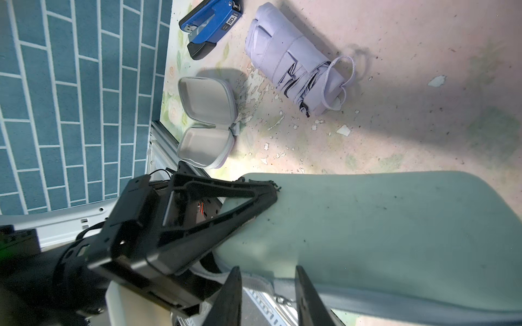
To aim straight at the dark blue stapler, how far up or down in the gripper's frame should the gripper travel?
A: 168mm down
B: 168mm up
B

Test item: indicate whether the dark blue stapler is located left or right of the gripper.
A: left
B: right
A

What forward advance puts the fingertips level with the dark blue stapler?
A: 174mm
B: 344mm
B

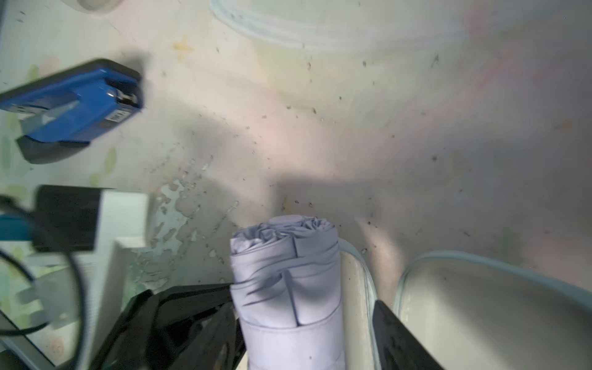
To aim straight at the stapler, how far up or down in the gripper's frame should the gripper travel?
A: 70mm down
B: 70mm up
B

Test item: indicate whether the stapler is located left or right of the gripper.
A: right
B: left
B

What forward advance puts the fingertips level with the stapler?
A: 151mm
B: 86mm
A

